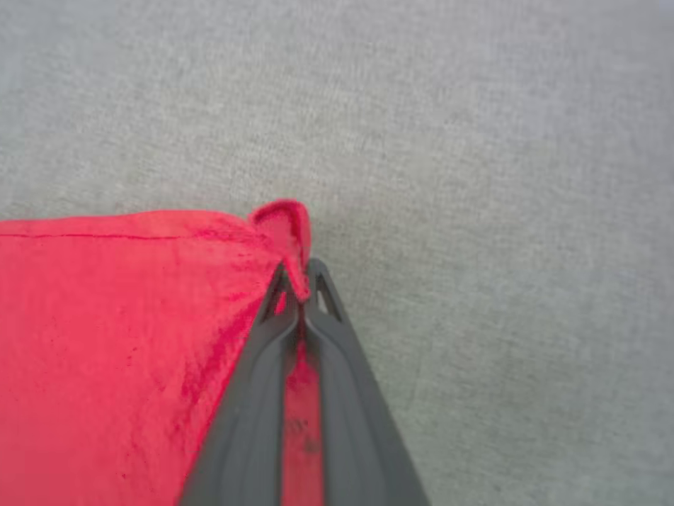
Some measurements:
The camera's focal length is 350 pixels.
**Question:** Can you tell me which is farther away, the spot at (611, 167) or the spot at (384, 373)?
**Answer:** The spot at (611, 167).

**Question:** What's the camera's distance to the spot at (515, 158)?
**Answer:** 17.6 cm.

**Question:** What is the distance between the camera and the spot at (602, 200)?
**Answer:** 17.7 cm.

**Question:** What's the depth to the spot at (593, 380)?
**Answer:** 16.1 cm.

**Question:** What's the camera depth reading for the spot at (211, 75)?
**Answer:** 17.1 cm.

**Question:** how far away is the spot at (37, 42) from the camera in this shot
**Answer:** 16.8 cm.

**Question:** Next, the distance between the spot at (593, 380) and the spot at (384, 373).
**Answer:** 9.2 cm.

